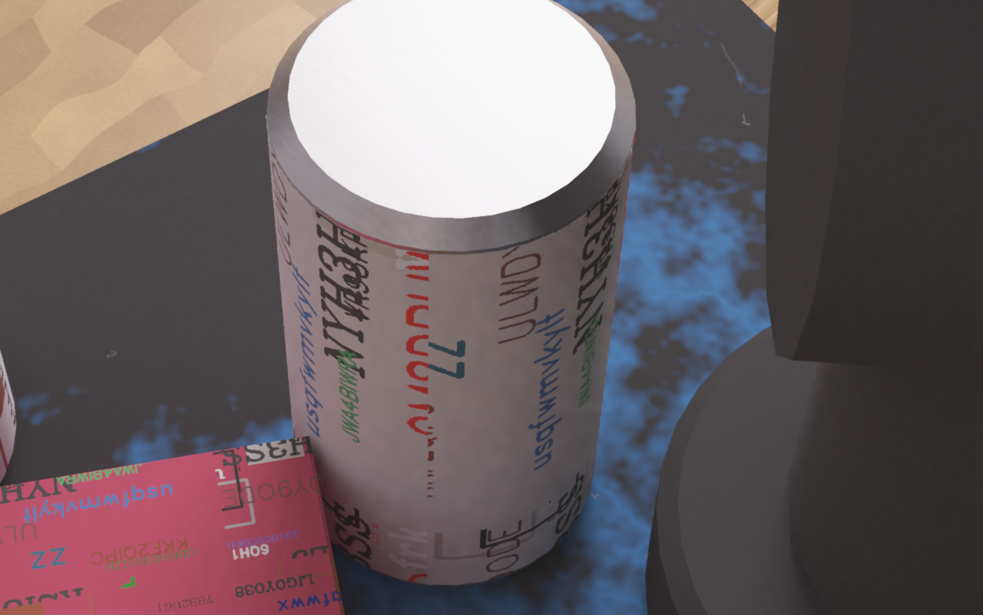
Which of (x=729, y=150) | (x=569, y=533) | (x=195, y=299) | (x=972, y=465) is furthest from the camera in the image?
(x=729, y=150)

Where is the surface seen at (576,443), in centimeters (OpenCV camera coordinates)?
(1.7, 2.8, 42.8)

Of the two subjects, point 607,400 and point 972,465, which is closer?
point 972,465

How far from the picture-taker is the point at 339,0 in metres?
0.56

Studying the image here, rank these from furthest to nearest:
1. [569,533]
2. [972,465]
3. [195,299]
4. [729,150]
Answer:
[729,150] → [195,299] → [569,533] → [972,465]

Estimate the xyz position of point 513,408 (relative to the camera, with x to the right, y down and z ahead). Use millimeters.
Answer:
(4, 19, 399)

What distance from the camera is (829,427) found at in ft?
1.26

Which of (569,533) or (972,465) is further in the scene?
(569,533)

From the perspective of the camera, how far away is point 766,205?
14.34 inches

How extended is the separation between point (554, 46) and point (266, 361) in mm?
137

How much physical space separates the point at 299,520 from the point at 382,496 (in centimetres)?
1.9

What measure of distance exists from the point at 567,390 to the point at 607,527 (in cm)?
6.6

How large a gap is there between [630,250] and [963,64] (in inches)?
9.28

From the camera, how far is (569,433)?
42.1cm

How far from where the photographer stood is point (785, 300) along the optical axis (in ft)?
1.07

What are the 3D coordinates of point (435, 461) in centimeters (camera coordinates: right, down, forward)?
(-1.1, 3.0, 40.9)

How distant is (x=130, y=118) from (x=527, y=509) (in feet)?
0.55

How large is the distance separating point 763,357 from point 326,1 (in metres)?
0.18

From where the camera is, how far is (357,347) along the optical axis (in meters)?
0.39

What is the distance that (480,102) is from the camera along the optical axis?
0.37 m

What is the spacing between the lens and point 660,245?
0.51 metres

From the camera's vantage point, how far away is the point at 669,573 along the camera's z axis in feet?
1.38

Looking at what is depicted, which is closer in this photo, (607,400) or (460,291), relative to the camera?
(460,291)
